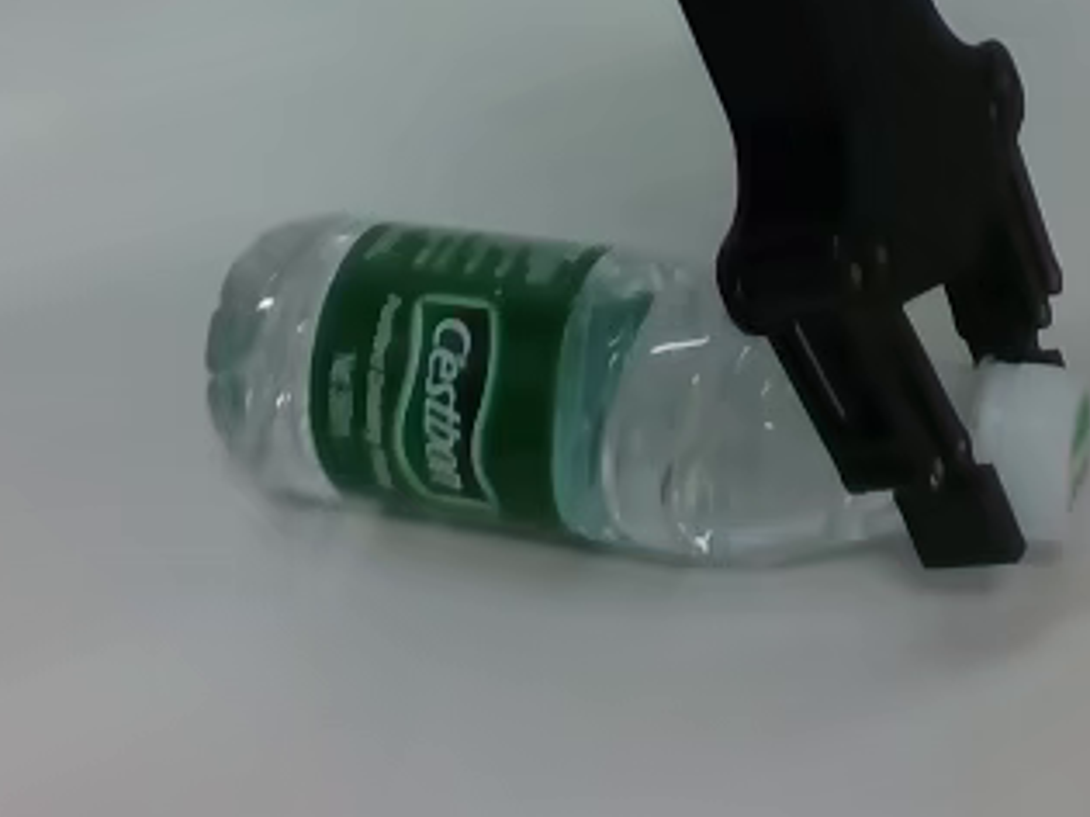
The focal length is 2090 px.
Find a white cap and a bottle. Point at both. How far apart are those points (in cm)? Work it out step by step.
White cap: at (1043, 431), depth ≈ 39.6 cm
Bottle: at (493, 396), depth ≈ 40.9 cm
Offset across the image ≈ 10.4 cm
Depth offset = 40.9 − 39.6 = 1.3 cm
Distance = √(offset across the image² + depth offset²) = √(10.4² + 1.3²) = 10.5 cm
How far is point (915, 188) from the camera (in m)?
0.36
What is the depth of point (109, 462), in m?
0.48
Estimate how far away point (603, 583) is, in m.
0.42
